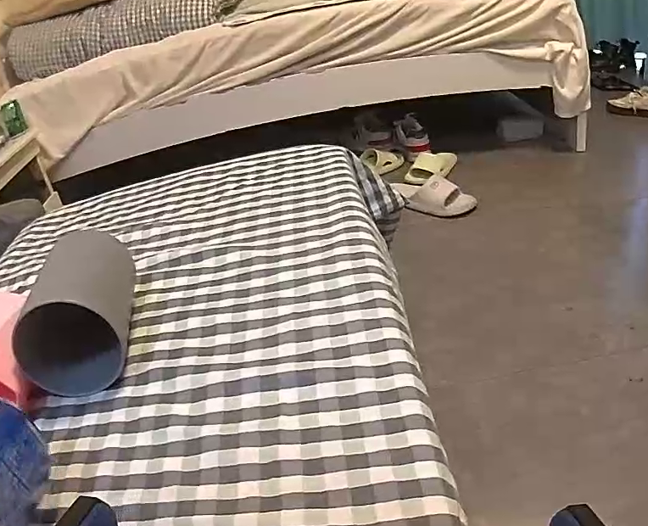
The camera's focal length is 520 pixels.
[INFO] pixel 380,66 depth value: 1.54m
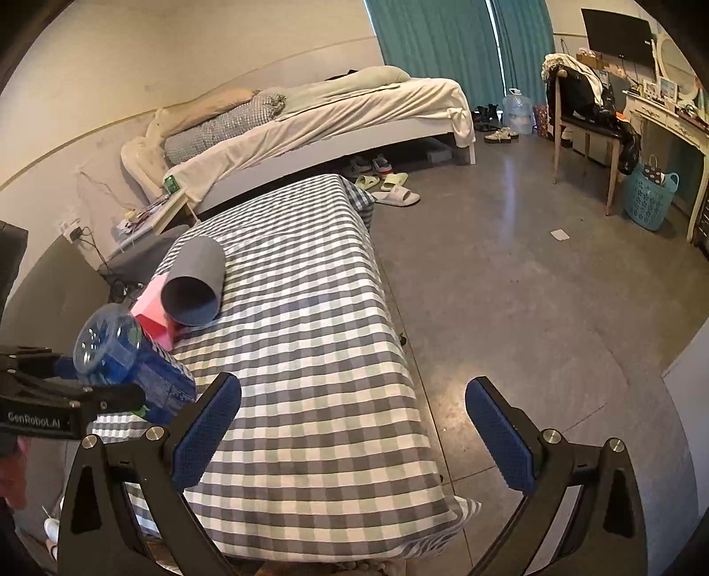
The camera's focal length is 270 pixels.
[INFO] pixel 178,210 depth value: 1.26m
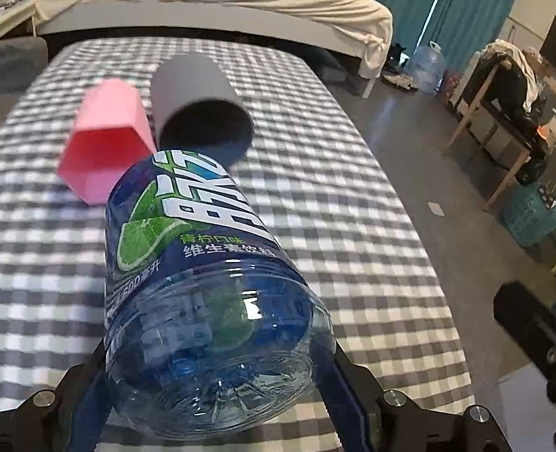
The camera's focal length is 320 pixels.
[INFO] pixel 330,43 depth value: 1.48m
